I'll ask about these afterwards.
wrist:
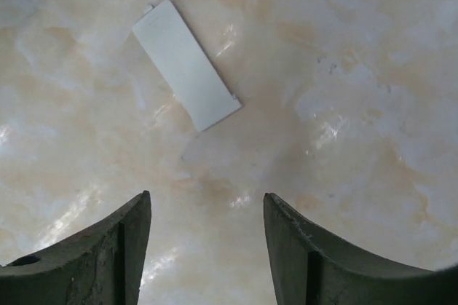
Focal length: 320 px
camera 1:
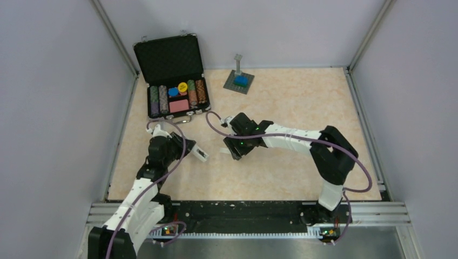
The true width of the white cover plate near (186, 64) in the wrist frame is 24 mm.
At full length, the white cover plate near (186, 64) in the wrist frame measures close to 63 mm.
